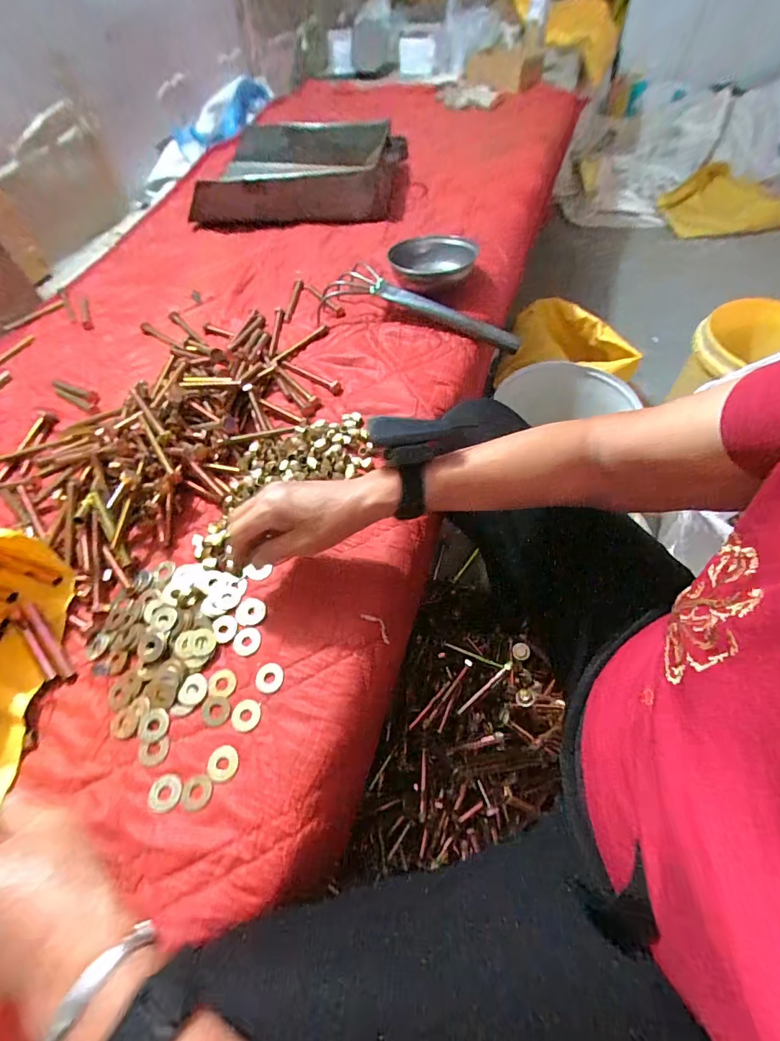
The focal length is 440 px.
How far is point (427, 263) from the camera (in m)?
0.661
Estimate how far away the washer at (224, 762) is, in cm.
35.9
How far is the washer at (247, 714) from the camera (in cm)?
37.3
